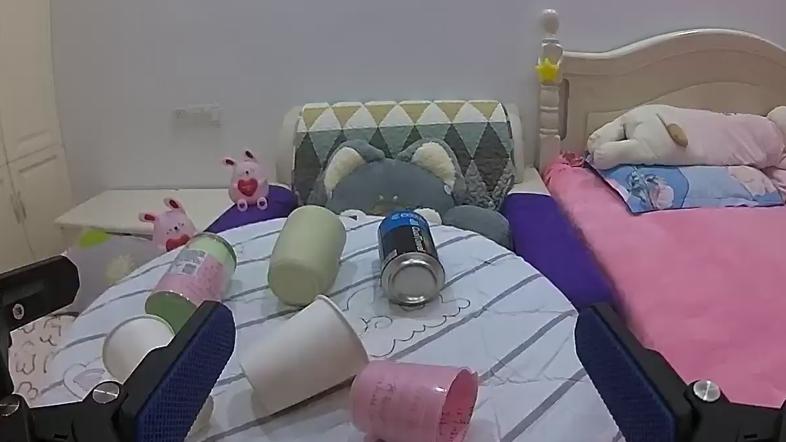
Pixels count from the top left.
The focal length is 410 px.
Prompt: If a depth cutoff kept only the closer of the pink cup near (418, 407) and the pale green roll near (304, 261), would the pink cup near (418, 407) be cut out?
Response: no

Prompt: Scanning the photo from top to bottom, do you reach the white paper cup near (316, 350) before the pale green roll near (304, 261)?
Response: no

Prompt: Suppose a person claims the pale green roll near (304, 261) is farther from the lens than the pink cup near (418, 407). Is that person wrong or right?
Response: right

